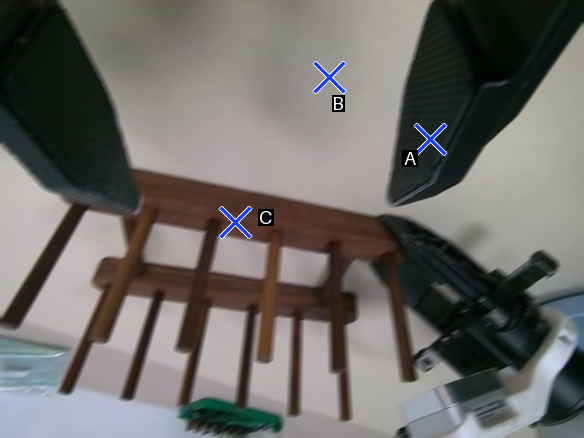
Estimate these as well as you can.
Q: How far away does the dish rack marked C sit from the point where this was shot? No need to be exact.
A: 8 inches
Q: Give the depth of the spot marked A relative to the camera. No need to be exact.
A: 3 inches
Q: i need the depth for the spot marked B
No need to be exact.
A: 6 inches
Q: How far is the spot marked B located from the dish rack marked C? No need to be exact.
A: 4 inches
